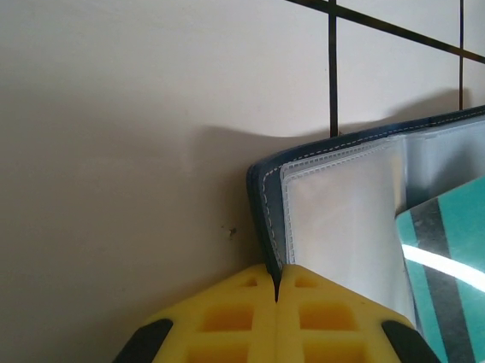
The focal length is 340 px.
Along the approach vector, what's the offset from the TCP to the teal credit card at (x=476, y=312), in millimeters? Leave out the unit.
32
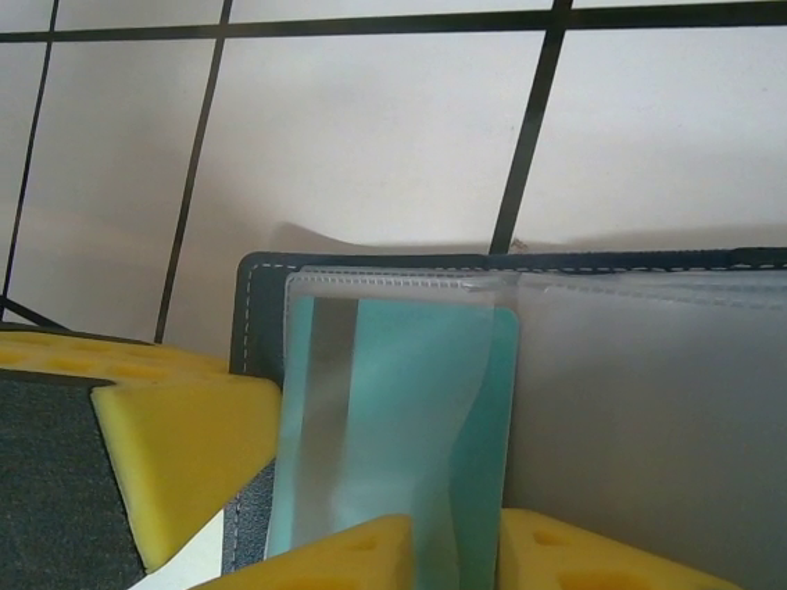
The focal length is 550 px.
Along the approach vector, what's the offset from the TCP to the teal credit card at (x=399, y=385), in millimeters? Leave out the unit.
19
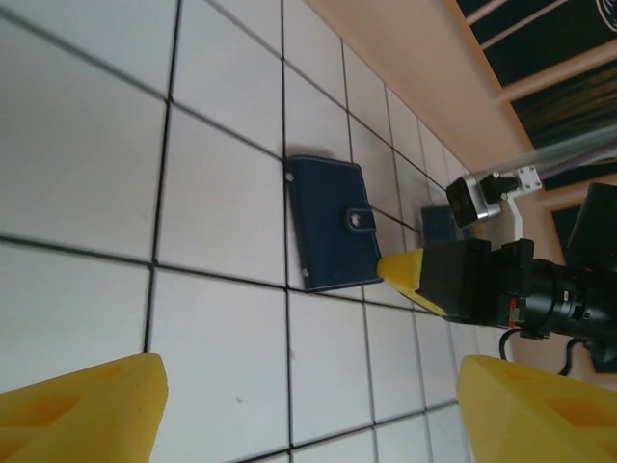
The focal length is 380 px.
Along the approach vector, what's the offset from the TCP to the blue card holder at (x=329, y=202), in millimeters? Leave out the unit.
214
